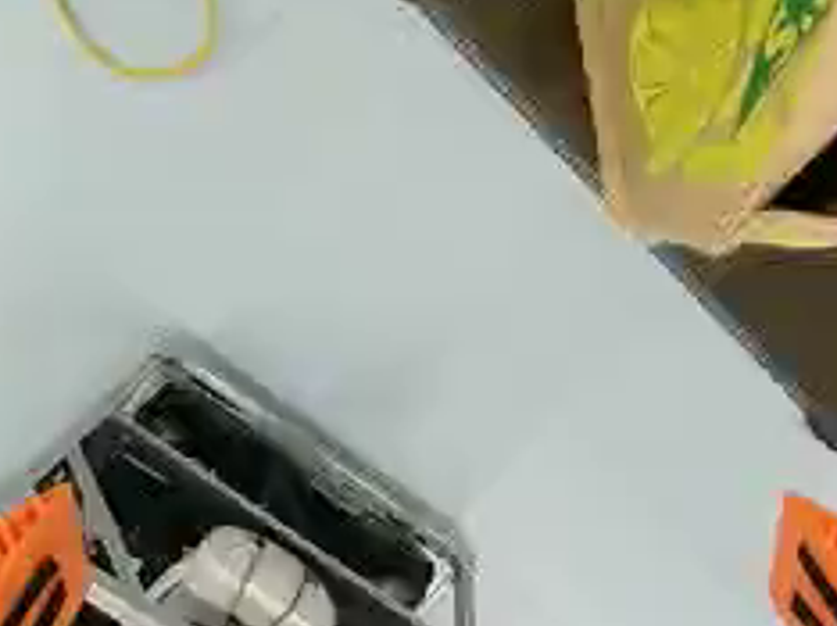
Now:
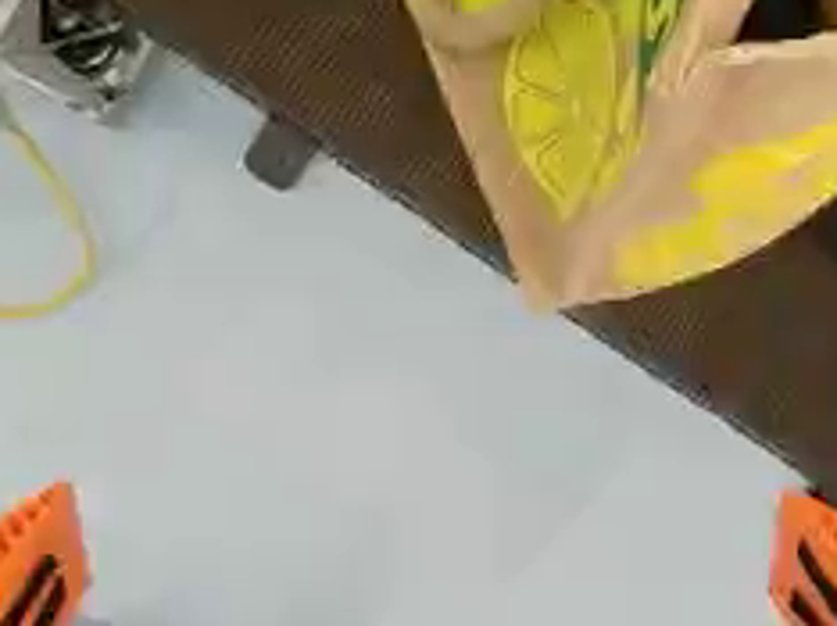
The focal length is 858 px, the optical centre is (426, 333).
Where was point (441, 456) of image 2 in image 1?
[504, 287]
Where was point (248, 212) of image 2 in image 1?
[366, 25]
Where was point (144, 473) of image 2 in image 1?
[235, 247]
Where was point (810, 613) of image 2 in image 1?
on the gripper
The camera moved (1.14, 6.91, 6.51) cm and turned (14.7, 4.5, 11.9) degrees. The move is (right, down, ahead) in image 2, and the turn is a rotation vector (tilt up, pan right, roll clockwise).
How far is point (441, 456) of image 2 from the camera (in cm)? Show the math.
Same point in image 1: (504, 287)
Lens distortion: small
With the camera's turn undone = (504, 287) rotated by (-14.7, -4.5, -11.9) degrees = (449, 499)
Disparity in y = 499 - 456 = 43 px
Pixels from centre = 499 - 333 = 166 px
Depth = (focal length * move down - pixels from centre * move ahead) / disparity = (858 * 6.91 - 166 * 6.51) / 43 = (5928.78 - 1080.66) / 43 = 4848.12 / 43 = 112.7 cm
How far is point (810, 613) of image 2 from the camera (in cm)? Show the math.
Same point in image 1: it moves with the camera, so can't triangulate
Depth ≈ 16.6 cm
